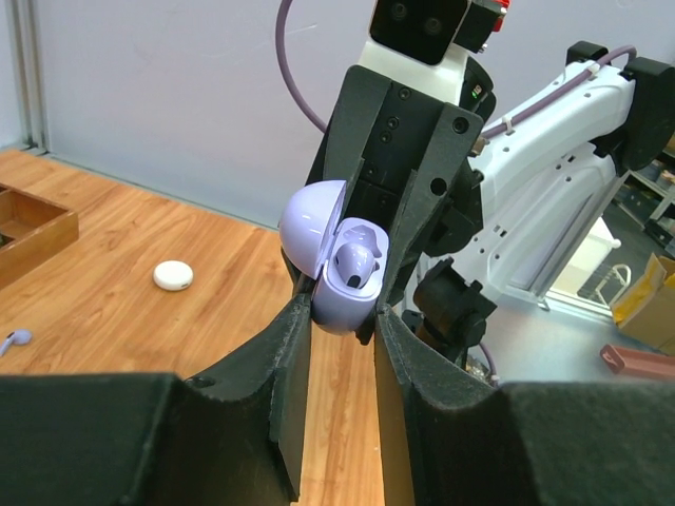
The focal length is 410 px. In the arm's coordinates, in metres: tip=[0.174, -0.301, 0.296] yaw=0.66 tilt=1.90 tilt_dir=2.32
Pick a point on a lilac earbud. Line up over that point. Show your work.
Lilac earbud: pixel (354, 260)
Going straight down, the gripper lands at: (341, 307)
Error right in the image ≈ -0.002 m
Error up in the image ≈ -0.007 m (as if seen from straight overhead; perspective puts the point's pixel above the landing spot)
Image right, in the arm's axes = (cos(yaw), sin(yaw)) = (cos(0.66), sin(0.66)) = (0.790, 0.613)
Image up, in the arm's axes = (-sin(yaw), cos(yaw)) = (-0.613, 0.790)
Move = error right × image right + error up × image up = -0.002 × (0.790, 0.613) + (-0.007) × (-0.613, 0.790) = (0.003, -0.007) m
New position = tip + move = (0.174, -0.301) + (0.003, -0.007) = (0.177, -0.308) m
Length of the move = √(0.003² + (-0.007)²) = 0.008 m
Already lined up (within 0.02 m)? 0.008 < 0.02, so yes
